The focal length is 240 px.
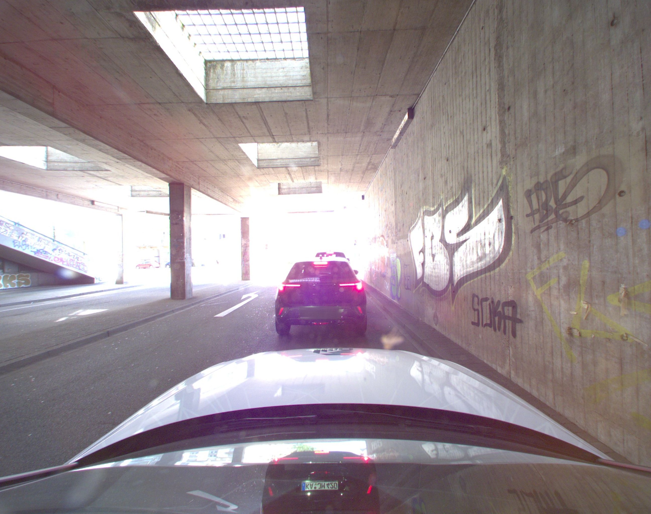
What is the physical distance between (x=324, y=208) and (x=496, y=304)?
1475cm

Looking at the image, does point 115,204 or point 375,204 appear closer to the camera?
point 375,204

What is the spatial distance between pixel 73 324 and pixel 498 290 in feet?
26.5

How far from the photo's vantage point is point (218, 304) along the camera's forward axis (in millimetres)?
8031

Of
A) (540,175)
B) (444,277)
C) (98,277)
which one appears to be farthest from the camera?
(98,277)

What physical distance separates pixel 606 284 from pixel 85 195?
18286mm

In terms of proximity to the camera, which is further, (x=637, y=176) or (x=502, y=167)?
(x=502, y=167)

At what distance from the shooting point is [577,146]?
2.00 meters

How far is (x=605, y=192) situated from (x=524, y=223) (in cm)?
75

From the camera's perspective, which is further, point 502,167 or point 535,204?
point 502,167

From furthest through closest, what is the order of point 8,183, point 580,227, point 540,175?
point 8,183, point 540,175, point 580,227

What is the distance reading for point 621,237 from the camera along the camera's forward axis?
5.63ft

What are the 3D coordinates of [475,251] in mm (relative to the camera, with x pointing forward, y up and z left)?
(3409, 63, -2039)

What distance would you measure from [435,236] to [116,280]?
21.5 metres

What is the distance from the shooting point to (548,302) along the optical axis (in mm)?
2278

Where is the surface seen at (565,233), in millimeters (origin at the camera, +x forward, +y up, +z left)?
(2112, 188, -2042)

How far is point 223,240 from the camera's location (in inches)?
1894

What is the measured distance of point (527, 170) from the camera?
8.16 feet

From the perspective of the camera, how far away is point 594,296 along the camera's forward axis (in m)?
1.89

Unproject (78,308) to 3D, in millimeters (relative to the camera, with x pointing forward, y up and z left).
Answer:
(7827, -1691, 8070)

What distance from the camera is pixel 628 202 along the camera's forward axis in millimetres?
1660

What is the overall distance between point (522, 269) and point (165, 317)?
7.48 meters

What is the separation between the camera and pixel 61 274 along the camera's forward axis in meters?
14.7
